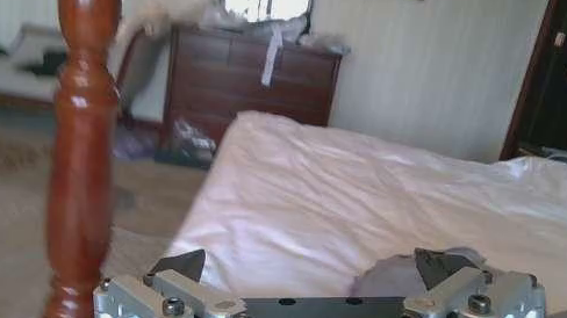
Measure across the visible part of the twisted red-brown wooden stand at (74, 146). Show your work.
Real size ≈ 7.3 cm
Edges: (55, 145), (110, 148)
Size in the image = √((110 - 55)² + (148 - 145)²) = 55 px
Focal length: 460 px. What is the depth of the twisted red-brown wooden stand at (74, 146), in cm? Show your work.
Distance = focal length × real size / size in the image = 460 × 7.3 / 55 = 61.1 cm
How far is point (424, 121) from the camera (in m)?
3.808
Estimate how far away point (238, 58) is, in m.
3.129
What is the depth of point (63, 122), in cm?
62.5
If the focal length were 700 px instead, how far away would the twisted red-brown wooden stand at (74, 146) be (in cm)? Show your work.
Distance = focal length × real size / size in the image = 700 × 7.3 / 55 = 92.9 cm
